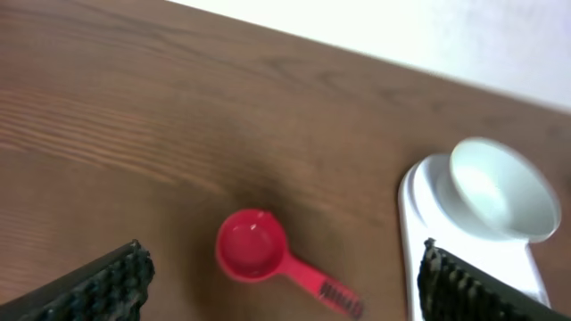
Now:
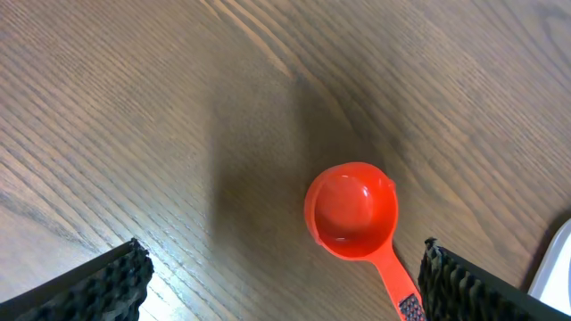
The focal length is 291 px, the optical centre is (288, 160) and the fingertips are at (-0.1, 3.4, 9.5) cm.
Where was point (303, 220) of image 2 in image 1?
[222, 273]
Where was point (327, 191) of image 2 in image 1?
[229, 242]
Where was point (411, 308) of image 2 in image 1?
[330, 291]
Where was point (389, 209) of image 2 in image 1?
[276, 231]
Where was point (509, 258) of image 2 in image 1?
[383, 225]
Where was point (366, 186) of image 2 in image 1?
[253, 225]
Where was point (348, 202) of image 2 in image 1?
[247, 243]
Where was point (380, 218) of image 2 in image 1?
[274, 241]
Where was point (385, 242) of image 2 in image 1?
[284, 254]
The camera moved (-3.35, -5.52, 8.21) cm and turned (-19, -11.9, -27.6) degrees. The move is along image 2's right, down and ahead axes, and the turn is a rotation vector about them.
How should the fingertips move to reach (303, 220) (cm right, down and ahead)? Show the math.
In image 1: (222, 273)
Lens distortion: small
With the camera's turn undone = (222, 273) rotated by (19, 11.9, 27.6) degrees = (265, 147)
Disparity in y = 147 - 220 = -73 px
Pixels from centre = 147 - 160 = -13 px
Depth = (focal length * move down - pixels from centre * move ahead) / disparity = (291 * (-5.52) - (-13) * 8.21) / (-73) = (-1606.32 - (-106.73)) / (-73) = -1499.59 / (-73) = 20.5 cm
Right of the camera = (x - centre x) * depth / focal length = (303 - 288) * 20.5 / 291 = 1.1 cm
Down from the camera = (y - centre y) * depth / focal length = (220 - 160) * 20.5 / 291 = 4.2 cm
Offset = (right, down, depth) - fingertips = (1.1, 4.2, 20.5) - (-0.1, 3.4, 9.5) = (1.2, 0.8, 11.0) cm
Between the fingers? no
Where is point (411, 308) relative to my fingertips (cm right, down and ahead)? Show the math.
In image 1: (330, 291)
Lens distortion: small
With the camera's turn undone = (330, 291) rotated by (19, 11.9, 27.6) degrees = (345, 210)
Disparity in y = 210 - 308 = -98 px
Pixels from centre = 210 - 160 = 50 px
Depth = (focal length * move down - pixels from centre * move ahead) / disparity = (291 * (-5.52) - 50 * 8.21) / (-98) = (-1606.32 - 410.5) / (-98) = -2016.82 / (-98) = 20.6 cm
Right of the camera ~ 8.8 cm
Down from the camera ~ 10.6 cm
Offset = (right, down, depth) - fingertips = (8.8, 10.6, 20.6) - (-0.1, 3.4, 9.5) = (8.9, 7.2, 11.1) cm
Between the fingers? no
